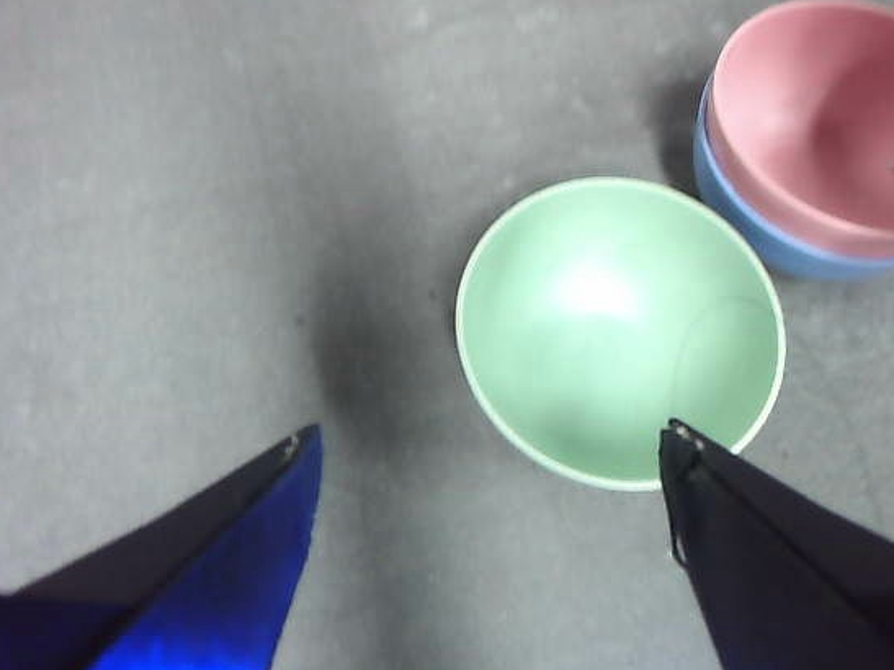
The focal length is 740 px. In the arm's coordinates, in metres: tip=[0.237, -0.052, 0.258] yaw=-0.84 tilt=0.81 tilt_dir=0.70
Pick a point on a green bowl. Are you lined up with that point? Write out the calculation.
Green bowl: pixel (616, 311)
Spot straight below the gripper: (481, 582)
Error right in the image ≈ 0.075 m
Error up in the image ≈ 0.139 m
Image right, in the arm's axes = (cos(yaw), sin(yaw)) = (cos(-0.84), sin(-0.84)) = (0.667, -0.745)
Image up, in the arm's axes = (-sin(yaw), cos(yaw)) = (0.745, 0.667)
Move = error right × image right + error up × image up = 0.075 × (0.667, -0.745) + 0.139 × (0.745, 0.667) = (0.154, 0.037) m
Target = tip + move = (0.237, -0.052) + (0.154, 0.037) = (0.391, -0.015) m
Distance to move = √(0.154² + 0.037²) = 0.158 m
Lined up (within 0.02 m)? 0.158 ≥ 0.02, so no
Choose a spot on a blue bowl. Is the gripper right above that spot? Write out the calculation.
Blue bowl: pixel (780, 250)
Spot straight below the gripper: (481, 582)
Error right in the image ≈ 0.149 m
Error up in the image ≈ 0.150 m
Image right, in the arm's axes = (cos(yaw), sin(yaw)) = (cos(-0.84), sin(-0.84)) = (0.667, -0.745)
Image up, in the arm's axes = (-sin(yaw), cos(yaw)) = (0.745, 0.667)
Move = error right × image right + error up × image up = 0.149 × (0.667, -0.745) + 0.150 × (0.745, 0.667) = (0.211, -0.011) m
Target = tip + move = (0.237, -0.052) + (0.211, -0.011) = (0.448, -0.063) m
Distance to move = √(0.211² + (-0.011)²) = 0.211 m
Lined up (within 0.02 m)? 0.211 ≥ 0.02, so no
